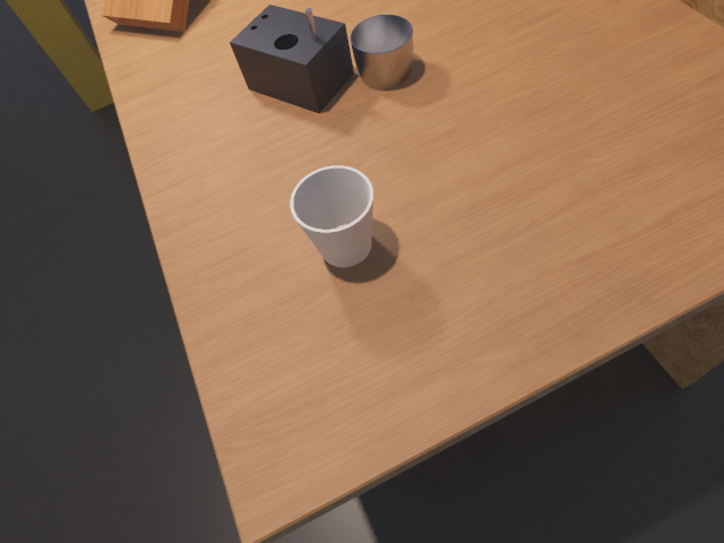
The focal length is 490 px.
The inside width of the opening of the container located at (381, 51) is 0.072 m.
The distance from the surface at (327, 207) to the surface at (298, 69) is 0.188 m.
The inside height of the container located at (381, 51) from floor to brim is 0.048 m.
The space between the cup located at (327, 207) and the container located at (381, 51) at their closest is 0.193 m.
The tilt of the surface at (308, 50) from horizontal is 0°.
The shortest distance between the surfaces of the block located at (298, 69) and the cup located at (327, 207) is 0.166 m.
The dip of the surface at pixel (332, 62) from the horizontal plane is 90°.
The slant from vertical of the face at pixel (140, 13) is 54°.
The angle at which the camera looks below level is 58°.
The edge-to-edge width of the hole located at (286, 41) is 0.030 m.
